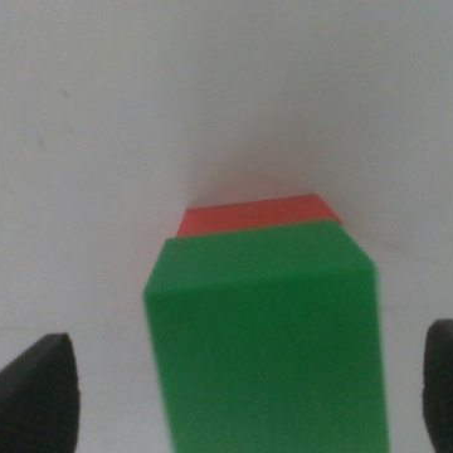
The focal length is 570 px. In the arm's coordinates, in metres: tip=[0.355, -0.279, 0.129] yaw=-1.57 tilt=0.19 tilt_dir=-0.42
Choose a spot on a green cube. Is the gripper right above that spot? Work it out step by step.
Green cube: at (268, 340)
Going straight down, the gripper lands at: (254, 366)
Error right in the picture ≈ 0.003 m
Error up in the picture ≈ 0.006 m
Picture right, in the arm's axes = (cos(yaw), sin(yaw)) = (cos(-1.57), sin(-1.57)) = (0.001, -1.000)
Picture up, in the arm's axes = (-sin(yaw), cos(yaw)) = (1.000, 0.001)
Move = error right * picture right + error up * picture up = 0.003 * (0.001, -1.000) + 0.006 * (1.000, 0.001) = (0.006, -0.003) m
Target = tip + move = (0.355, -0.279) + (0.006, -0.003) = (0.361, -0.282) m
Distance to move = sqrt(0.006^2 + (-0.003)^2) = 0.007 m
Lined up (within 0.02 m)? 0.007 < 0.02, so yes
